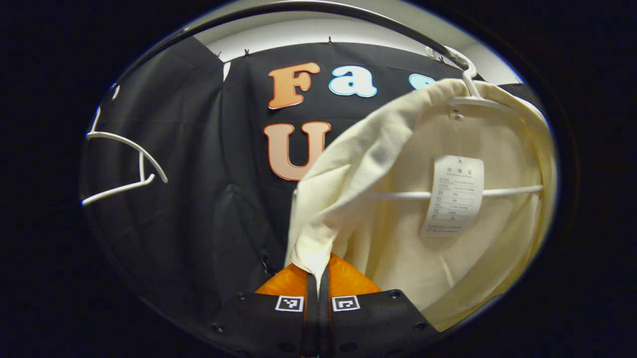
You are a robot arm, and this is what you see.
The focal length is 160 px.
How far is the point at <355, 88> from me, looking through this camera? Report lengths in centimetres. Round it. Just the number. 66
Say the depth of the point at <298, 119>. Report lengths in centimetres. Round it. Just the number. 72
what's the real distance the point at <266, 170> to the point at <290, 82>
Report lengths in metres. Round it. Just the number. 0.57
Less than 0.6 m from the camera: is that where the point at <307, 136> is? No.
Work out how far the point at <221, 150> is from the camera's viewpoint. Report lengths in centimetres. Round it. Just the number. 77
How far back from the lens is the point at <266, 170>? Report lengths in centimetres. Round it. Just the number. 85
